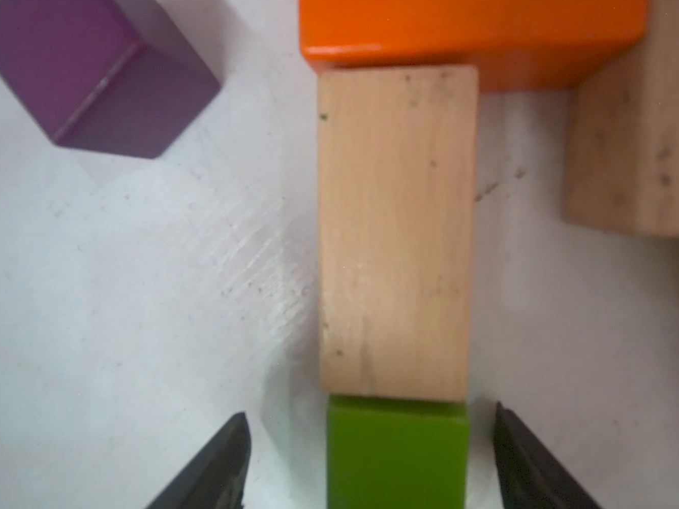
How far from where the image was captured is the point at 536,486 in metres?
0.070

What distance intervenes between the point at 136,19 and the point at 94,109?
0.020 m

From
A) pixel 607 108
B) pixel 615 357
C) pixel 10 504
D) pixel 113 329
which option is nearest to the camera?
pixel 607 108

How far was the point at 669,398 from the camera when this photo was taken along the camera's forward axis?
8.3 centimetres

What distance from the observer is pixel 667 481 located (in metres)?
0.087

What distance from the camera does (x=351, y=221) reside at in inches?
2.58

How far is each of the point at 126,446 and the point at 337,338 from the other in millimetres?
95

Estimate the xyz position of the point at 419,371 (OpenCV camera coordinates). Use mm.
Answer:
(16, 21, 68)

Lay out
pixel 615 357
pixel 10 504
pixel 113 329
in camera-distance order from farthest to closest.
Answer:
pixel 10 504, pixel 113 329, pixel 615 357

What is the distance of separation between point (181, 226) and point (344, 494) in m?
0.078

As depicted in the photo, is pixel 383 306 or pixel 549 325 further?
pixel 549 325

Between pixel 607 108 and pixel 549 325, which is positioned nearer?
pixel 607 108

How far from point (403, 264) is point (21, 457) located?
5.82 inches

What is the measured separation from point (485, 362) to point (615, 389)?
35 mm

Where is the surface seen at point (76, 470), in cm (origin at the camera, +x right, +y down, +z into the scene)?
(-8.5, 6.6, 12.7)

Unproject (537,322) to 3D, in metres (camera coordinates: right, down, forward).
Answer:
(0.054, 0.017, 0.088)

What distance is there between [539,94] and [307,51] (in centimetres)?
5.8

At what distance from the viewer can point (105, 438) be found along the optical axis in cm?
12.2

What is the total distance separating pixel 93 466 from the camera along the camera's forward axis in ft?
0.411

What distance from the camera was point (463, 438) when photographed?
0.067m

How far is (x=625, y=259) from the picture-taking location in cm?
8.0

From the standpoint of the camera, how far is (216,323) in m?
0.108
